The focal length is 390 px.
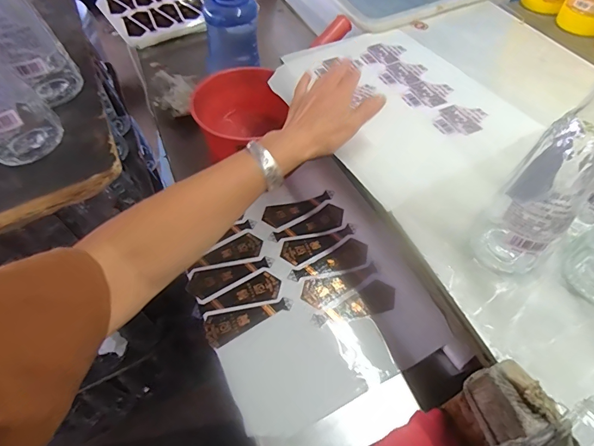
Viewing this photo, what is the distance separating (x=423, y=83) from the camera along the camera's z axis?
0.547 meters

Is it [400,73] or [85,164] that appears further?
[400,73]

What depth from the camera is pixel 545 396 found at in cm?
28.8

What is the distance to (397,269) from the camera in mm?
494

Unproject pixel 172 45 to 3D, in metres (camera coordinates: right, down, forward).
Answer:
(-0.273, -0.389, 0.821)

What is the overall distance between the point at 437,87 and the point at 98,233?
47.0cm

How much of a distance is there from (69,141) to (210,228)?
0.178 meters

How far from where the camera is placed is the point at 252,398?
42.0cm

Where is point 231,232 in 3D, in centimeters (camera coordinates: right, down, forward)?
(-8.9, 1.1, 53.1)

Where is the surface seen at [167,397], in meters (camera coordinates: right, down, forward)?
(-0.288, 0.384, 0.889)

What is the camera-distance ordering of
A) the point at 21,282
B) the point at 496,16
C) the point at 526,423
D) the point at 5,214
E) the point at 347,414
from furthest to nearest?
1. the point at 496,16
2. the point at 347,414
3. the point at 5,214
4. the point at 526,423
5. the point at 21,282

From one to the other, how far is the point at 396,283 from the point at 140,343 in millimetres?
473

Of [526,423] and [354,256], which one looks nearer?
[526,423]

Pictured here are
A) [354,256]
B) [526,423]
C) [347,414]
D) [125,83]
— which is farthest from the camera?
[125,83]

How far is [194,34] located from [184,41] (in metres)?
0.026

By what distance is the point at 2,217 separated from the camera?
33.8cm

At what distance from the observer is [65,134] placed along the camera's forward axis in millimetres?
394

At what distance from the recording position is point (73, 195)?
13.90 inches

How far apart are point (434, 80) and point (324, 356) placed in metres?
0.404

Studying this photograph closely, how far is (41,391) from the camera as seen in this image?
22.2 cm

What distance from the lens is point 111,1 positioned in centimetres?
92.3

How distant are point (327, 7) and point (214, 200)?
702mm
